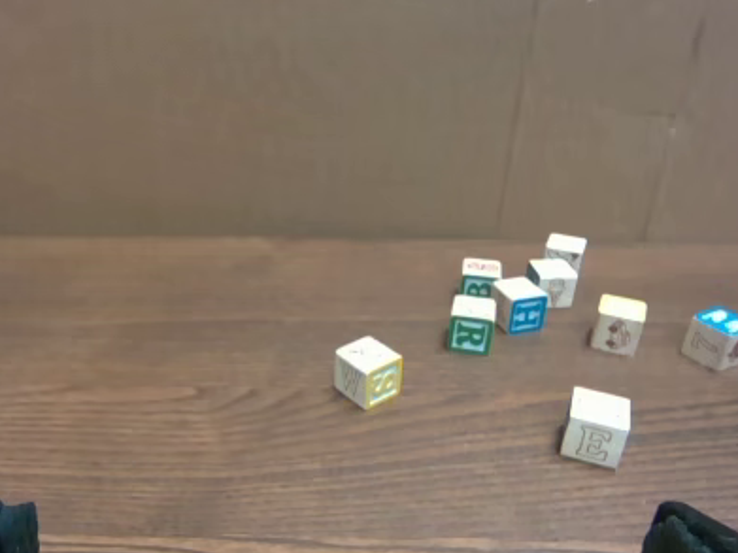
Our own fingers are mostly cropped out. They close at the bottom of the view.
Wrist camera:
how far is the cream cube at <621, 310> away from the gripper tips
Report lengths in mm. Approx. 403 mm
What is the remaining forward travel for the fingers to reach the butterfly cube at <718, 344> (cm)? Approx. 29.3 cm
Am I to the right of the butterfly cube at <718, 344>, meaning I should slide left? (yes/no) No
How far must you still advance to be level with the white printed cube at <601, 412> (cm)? Approx. 20.9 cm
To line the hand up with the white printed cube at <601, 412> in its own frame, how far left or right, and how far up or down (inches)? 6.2 in to the right, 4.8 in down
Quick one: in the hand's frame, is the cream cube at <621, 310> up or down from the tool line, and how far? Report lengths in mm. 113 mm down
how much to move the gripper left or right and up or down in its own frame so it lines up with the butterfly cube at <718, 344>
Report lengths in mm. 273 mm to the right, 125 mm down
